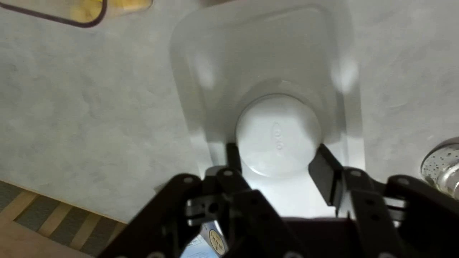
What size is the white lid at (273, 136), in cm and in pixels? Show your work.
Actual size ~ 5.1 cm
Edge pixels: (237, 144), (320, 127)
Apparent size = sqrt((320 - 237)**2 + (144 - 127)**2) = 85 px
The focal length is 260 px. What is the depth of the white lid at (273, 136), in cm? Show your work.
Distance = focal length * actual size / apparent size = 260 * 5.1 / 85 = 15.6 cm
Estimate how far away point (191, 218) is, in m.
0.12
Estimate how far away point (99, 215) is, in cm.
53.5
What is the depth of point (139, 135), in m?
0.44
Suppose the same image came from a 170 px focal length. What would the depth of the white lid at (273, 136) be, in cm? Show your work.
Distance = focal length * actual size / apparent size = 170 * 5.1 / 85 = 10.2 cm
